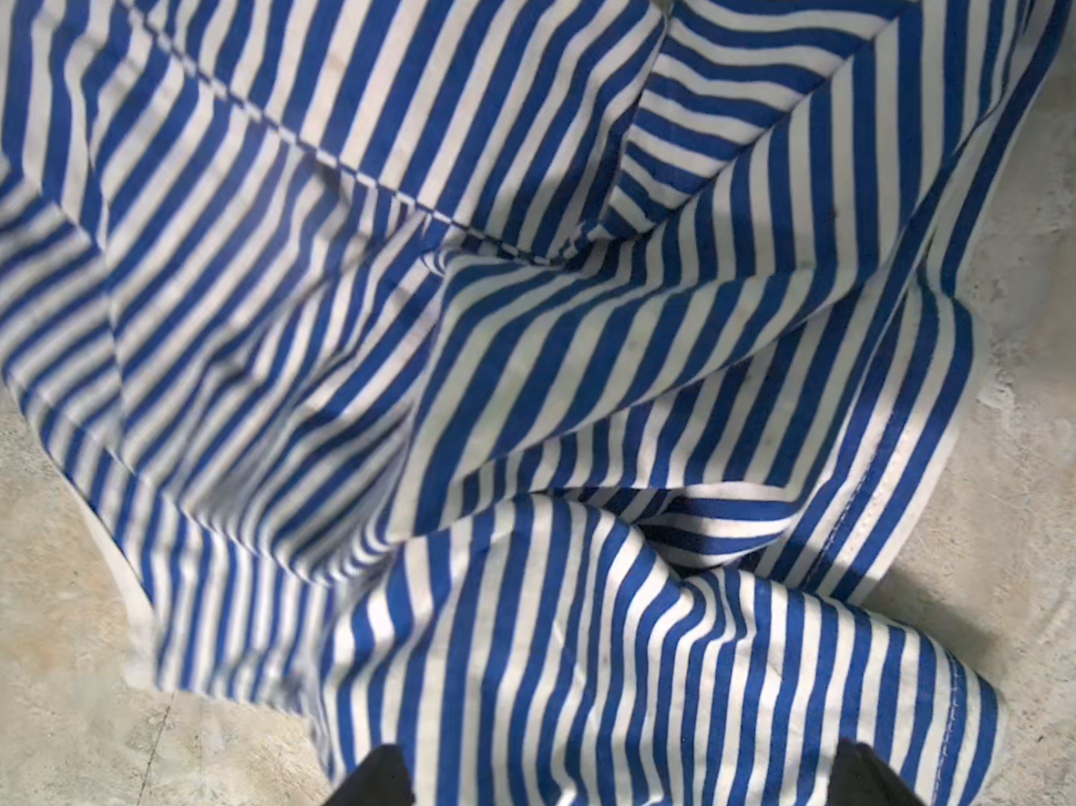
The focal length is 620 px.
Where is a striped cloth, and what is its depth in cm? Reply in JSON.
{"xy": [443, 274], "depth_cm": 16.9}
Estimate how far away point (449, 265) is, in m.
0.167
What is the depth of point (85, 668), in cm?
23.6
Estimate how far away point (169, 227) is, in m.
0.191
